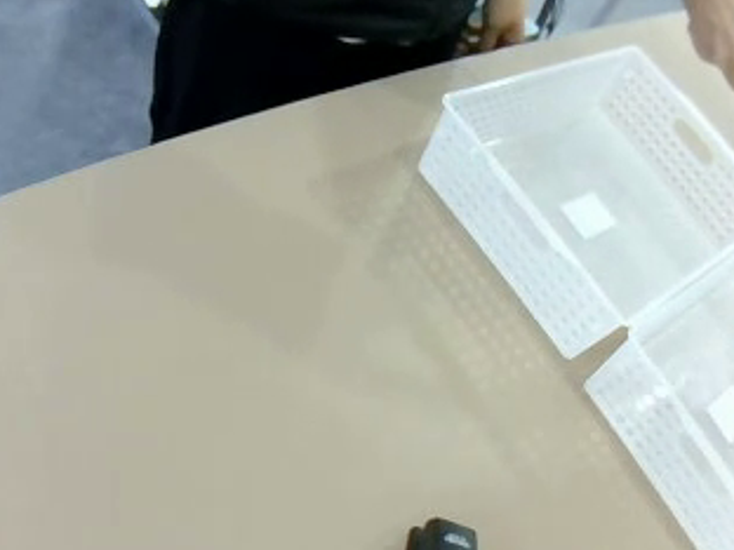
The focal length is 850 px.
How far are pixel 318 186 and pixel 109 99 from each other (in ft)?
4.285

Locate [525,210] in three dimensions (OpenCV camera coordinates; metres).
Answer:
(0.113, -0.047, 0.599)

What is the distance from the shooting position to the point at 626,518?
57.3cm

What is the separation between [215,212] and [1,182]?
1166mm

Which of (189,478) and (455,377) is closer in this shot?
(189,478)

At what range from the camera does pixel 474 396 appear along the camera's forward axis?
57.6 centimetres

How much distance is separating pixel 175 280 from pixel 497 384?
0.233m

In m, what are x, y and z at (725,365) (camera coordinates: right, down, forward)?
(0.316, 0.072, 0.703)

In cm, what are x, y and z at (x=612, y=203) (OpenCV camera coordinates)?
(22.4, -6.8, 75.7)

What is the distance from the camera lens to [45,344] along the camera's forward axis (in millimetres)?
475

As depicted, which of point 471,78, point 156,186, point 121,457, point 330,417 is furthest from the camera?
point 471,78

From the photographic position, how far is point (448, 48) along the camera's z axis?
3.164 ft

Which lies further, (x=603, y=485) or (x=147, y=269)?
(x=603, y=485)

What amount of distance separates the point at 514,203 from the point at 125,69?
1.464 m

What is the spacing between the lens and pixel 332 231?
0.607 meters

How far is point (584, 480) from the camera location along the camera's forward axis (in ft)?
1.887

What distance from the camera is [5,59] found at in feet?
5.711

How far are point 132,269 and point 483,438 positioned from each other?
255mm

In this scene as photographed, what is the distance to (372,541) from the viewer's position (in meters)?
0.488

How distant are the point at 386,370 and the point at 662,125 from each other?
1.371 ft

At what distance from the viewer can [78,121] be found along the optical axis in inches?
67.56

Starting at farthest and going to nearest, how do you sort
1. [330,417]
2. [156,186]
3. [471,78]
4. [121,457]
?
[471,78], [156,186], [330,417], [121,457]

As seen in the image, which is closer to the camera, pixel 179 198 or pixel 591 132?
pixel 179 198
